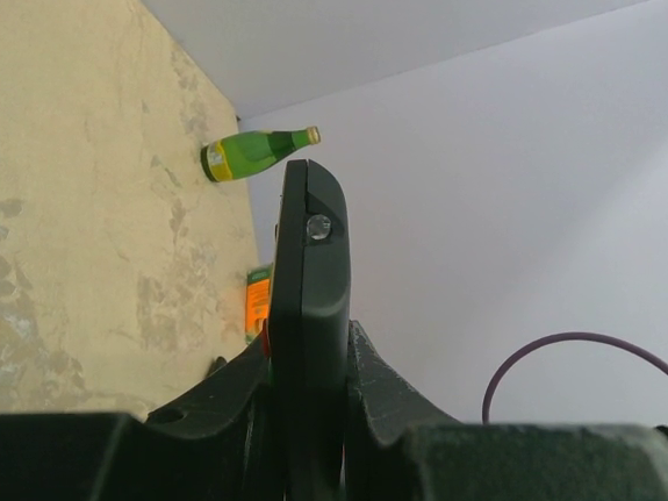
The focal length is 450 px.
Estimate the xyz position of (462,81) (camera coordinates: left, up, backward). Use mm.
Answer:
(-259, 339, -901)

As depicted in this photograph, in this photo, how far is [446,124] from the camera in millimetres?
890

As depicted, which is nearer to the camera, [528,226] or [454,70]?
[528,226]

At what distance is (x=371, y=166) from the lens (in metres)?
0.906

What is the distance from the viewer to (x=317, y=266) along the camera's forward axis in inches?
3.14

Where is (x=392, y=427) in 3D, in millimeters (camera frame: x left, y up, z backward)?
(-9, -26, -66)

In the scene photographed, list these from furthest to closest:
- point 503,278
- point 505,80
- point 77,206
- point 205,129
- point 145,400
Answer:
point 505,80 → point 503,278 → point 205,129 → point 145,400 → point 77,206

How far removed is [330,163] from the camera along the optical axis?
0.927 m

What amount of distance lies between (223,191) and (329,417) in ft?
2.368

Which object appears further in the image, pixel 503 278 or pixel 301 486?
pixel 503 278

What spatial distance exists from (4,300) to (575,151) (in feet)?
2.876

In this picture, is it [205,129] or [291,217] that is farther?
[205,129]

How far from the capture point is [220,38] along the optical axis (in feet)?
2.431

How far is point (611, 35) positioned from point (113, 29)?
87.3 cm

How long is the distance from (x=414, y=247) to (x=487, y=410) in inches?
12.43

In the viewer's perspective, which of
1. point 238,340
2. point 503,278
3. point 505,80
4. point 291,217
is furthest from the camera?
point 505,80

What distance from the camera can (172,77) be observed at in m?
0.676

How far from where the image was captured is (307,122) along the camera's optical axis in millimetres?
958

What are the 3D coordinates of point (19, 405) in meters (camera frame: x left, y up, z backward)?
(0.218, -0.107, -0.314)

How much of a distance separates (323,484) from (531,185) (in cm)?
83.9

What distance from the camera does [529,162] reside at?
2.759 feet

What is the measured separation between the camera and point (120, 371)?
42.0 centimetres

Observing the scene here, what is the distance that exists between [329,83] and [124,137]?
19.94 inches
